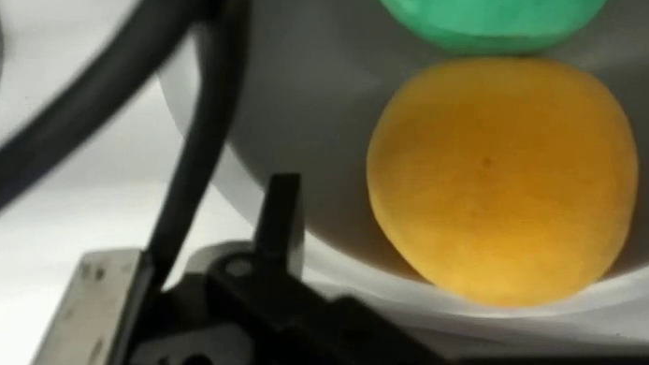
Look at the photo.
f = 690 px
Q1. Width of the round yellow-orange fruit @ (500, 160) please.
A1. 6.1 cm

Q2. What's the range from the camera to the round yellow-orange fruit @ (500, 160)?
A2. 14.8 cm

